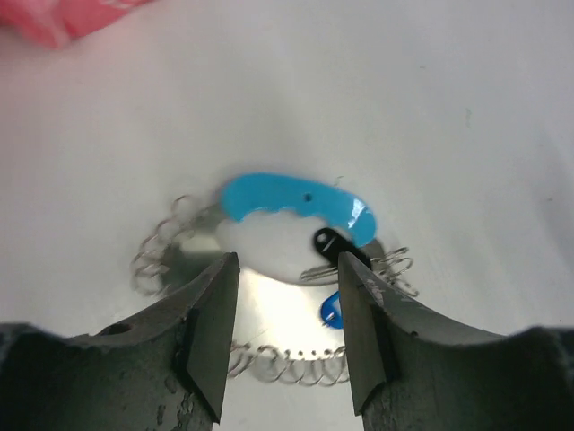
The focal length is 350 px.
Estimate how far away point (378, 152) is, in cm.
27.1
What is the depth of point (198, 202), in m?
0.231
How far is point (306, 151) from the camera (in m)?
0.255
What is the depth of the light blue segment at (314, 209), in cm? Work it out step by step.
Actual span ≈ 11.4 cm
Edges: (223, 190), (375, 222)
Apparent span = sqrt((375 - 223)^2 + (222 - 190)^2) = 155 px
Distance = focal length * actual span / apparent span = 350 * 11.4 / 155 = 25.7 cm
